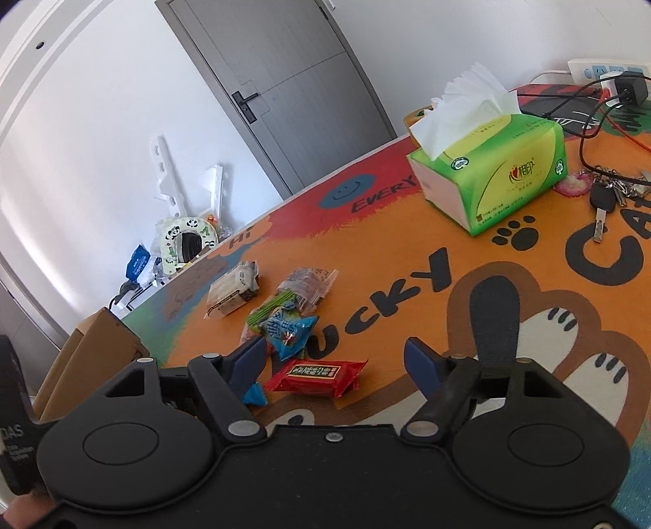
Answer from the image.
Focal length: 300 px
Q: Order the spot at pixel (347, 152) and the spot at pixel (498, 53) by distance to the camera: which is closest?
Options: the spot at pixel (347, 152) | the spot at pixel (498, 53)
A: the spot at pixel (498, 53)
